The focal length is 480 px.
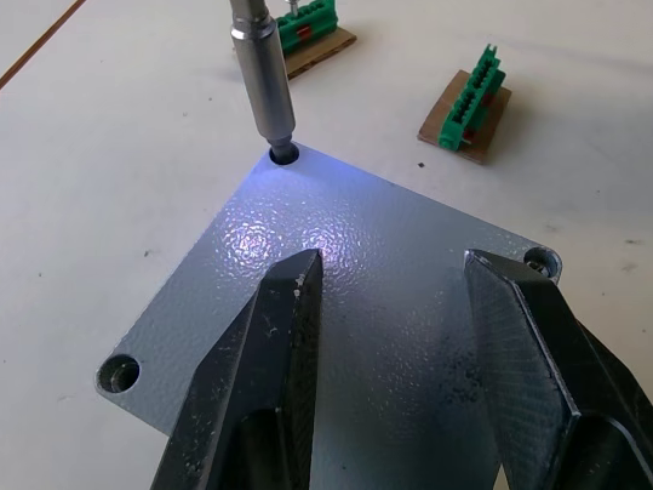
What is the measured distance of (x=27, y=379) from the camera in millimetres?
151

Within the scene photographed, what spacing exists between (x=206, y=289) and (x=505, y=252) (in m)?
0.068

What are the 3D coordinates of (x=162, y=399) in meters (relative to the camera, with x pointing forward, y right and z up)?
(0.096, -0.032, -0.030)

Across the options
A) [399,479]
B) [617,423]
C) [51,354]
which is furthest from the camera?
[51,354]

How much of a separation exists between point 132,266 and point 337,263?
0.306ft

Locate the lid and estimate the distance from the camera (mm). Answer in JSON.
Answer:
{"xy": [360, 337], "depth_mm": 101}

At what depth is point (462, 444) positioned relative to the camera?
0.088 meters

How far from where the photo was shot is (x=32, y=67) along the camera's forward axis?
219 mm

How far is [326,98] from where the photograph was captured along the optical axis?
0.678ft

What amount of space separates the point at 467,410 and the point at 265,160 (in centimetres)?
7.7

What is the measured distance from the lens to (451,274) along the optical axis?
4.11 inches

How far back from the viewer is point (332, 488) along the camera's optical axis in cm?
8.8

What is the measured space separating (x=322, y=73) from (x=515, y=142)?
90 millimetres

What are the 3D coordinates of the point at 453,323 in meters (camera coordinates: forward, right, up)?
(0.100, 0.027, -0.016)

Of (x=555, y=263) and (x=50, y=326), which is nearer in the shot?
(x=555, y=263)

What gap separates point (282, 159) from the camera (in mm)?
122

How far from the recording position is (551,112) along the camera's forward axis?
201 millimetres
